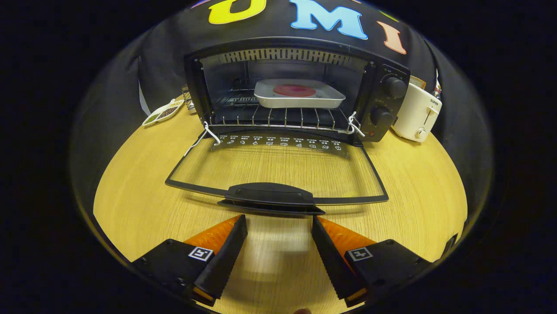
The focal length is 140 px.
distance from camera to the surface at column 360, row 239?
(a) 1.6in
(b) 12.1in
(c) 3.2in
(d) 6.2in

(c) 3.2in

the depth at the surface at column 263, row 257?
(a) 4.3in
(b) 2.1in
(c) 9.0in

(a) 4.3in

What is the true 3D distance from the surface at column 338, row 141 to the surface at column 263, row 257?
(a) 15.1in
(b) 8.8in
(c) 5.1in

(b) 8.8in

